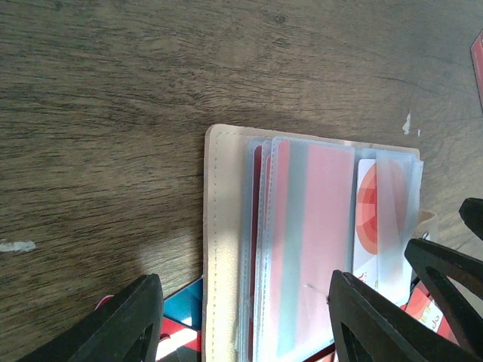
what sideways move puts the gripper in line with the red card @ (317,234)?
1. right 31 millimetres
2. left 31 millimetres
1
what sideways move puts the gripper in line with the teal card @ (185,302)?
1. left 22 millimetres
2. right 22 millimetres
1
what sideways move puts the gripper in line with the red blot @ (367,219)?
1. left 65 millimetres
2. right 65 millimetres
2
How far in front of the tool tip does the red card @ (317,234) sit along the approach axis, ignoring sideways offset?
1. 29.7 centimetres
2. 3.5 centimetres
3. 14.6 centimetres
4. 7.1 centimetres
2
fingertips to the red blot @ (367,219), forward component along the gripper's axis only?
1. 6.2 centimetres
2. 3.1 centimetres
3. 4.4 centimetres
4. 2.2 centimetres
1
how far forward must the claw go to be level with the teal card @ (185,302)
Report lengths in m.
0.008 metres.
